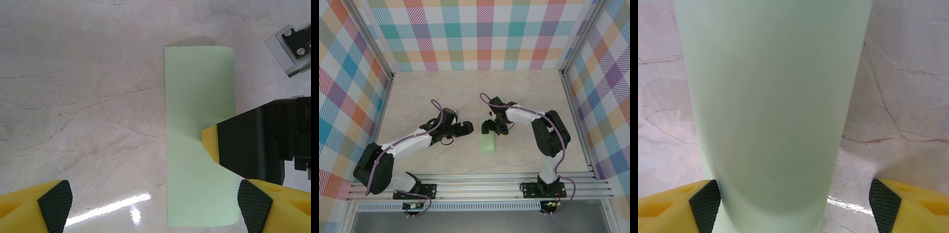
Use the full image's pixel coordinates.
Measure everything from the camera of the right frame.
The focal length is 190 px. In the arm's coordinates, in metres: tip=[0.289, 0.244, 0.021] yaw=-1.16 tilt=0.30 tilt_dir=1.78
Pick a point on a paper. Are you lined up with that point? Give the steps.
Paper: pixel (774, 97)
Where the gripper would land: (795, 185)
Error right in the image ≈ -0.007 m
Error up in the image ≈ 0.047 m
Image right, in the arm's axes = (cos(yaw), sin(yaw)) = (cos(-1.16), sin(-1.16)) = (0.399, -0.917)
Image up, in the arm's axes = (-sin(yaw), cos(yaw)) = (0.917, 0.399)
Move = error right * image right + error up * image up = -0.007 * (0.399, -0.917) + 0.047 * (0.917, 0.399) = (0.040, 0.025) m
New position = tip + move = (0.289, 0.244) + (0.040, 0.025) = (0.329, 0.269) m
Distance to move = sqrt(0.040^2 + 0.025^2) = 0.047 m
Lined up (within 0.02 m)? 0.047 >= 0.02, so no
